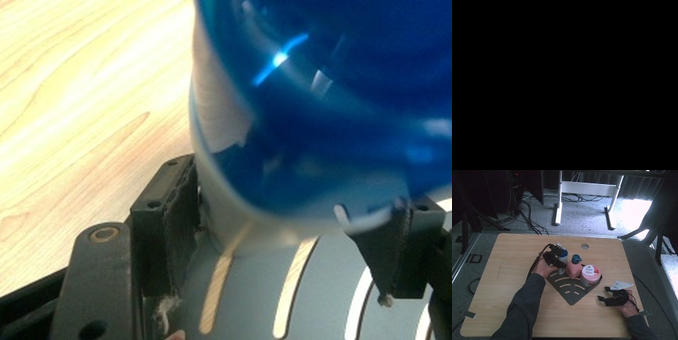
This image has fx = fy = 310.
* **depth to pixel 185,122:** 20cm
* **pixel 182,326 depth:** 17cm
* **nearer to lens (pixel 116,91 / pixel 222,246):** Pixel 222,246
